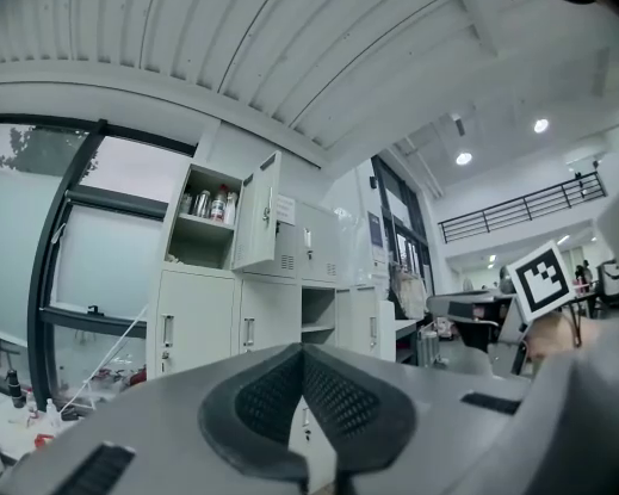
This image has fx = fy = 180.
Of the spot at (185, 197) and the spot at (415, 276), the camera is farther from the spot at (415, 276).
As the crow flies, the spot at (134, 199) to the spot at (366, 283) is 181 centimeters.
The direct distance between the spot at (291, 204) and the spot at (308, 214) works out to 11 centimeters.
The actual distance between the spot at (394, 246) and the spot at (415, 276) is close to 81 centimeters.
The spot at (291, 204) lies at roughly 94 centimeters from the camera.
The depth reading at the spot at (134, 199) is 95 centimeters.
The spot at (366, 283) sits 130 centimeters from the camera.
